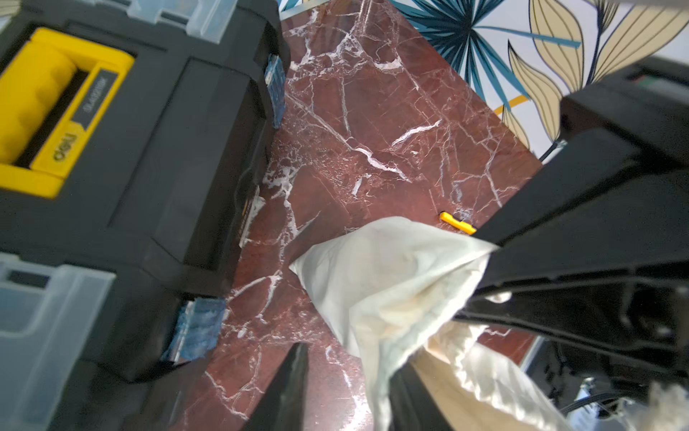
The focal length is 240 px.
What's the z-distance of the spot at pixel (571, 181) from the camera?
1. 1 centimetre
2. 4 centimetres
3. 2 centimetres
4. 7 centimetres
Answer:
4.
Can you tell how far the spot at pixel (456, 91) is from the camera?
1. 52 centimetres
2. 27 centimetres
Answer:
1.
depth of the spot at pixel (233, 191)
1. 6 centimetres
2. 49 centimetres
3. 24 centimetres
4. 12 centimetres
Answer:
3.
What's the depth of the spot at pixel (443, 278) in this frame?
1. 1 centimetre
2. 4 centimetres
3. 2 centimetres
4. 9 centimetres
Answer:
4.
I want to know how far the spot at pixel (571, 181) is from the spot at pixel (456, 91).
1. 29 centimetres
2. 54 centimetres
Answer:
2.
